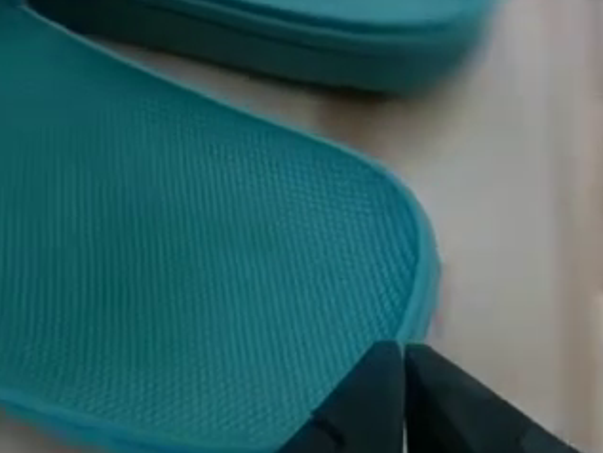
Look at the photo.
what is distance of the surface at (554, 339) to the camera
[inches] 6.1 inches
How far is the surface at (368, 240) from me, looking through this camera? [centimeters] 15.2 centimeters
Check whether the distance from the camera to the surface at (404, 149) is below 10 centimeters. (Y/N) N
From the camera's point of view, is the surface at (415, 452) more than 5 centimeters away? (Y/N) Y
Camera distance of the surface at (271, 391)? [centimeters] 13.2 centimeters
